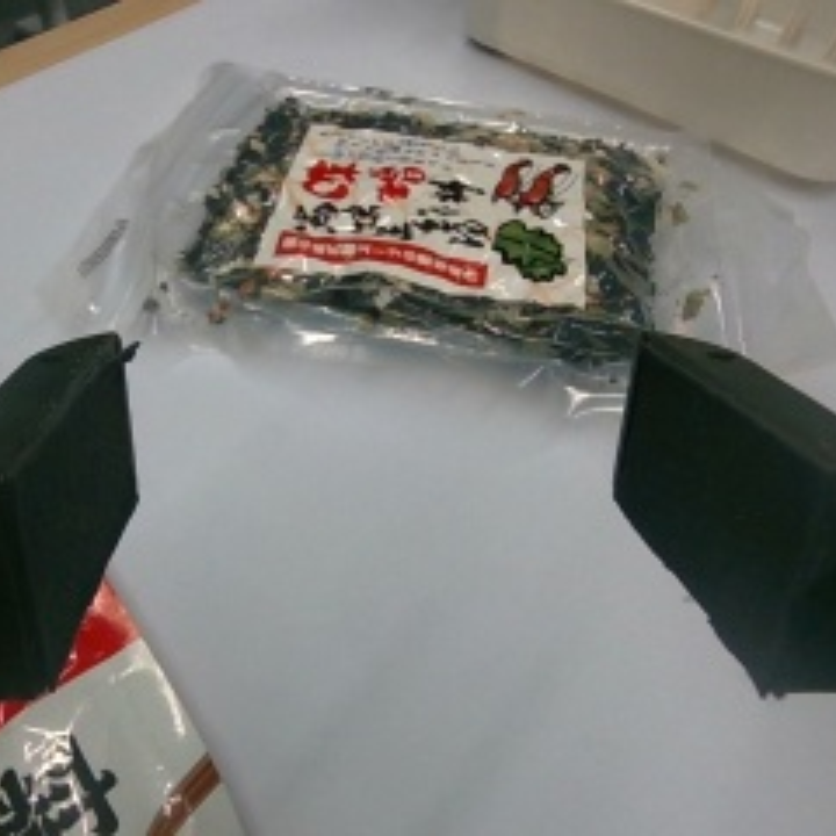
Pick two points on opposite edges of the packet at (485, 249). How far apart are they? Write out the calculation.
Actual size ≈ 28.2 cm
Endpoints: (117, 192), (819, 302)
Size in the image = √((819 − 117)² + (302 − 192)²) = 711 px
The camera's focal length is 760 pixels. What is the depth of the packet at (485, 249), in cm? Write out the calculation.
Distance = focal length × actual size / size in the image = 760 × 28.2 / 711 = 30.1 cm
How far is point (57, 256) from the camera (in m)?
0.298
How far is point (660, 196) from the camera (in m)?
0.309
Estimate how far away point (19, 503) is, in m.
0.073
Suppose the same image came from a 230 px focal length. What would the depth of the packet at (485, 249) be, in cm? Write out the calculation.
Distance = focal length × actual size / size in the image = 230 × 28.2 / 711 = 9.1 cm
